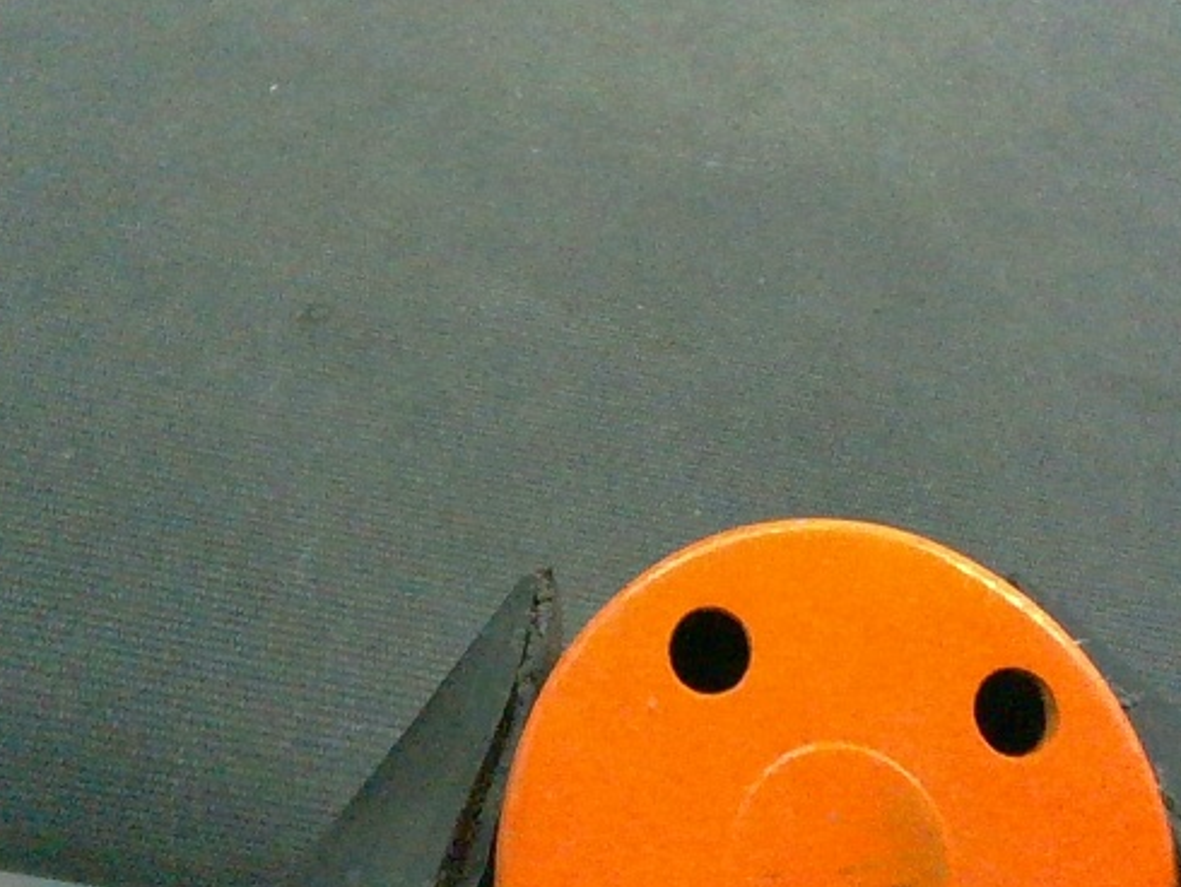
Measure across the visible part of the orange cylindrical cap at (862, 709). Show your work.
Physical size ~ 4.2 cm
Edges: (531, 709), (1121, 709)
Size in pixels = 1121 - 531 = 590 px
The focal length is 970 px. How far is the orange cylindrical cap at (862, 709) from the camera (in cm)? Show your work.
Distance = focal length * physical size / size in pixels = 970 * 4.2 / 590 = 6.9 cm
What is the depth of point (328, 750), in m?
0.231
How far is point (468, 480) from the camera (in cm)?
27.7
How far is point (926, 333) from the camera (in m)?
0.344
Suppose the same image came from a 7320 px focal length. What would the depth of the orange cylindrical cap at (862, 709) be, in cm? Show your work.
Distance = focal length * physical size / size in pixels = 7320 * 4.2 / 590 = 52.1 cm
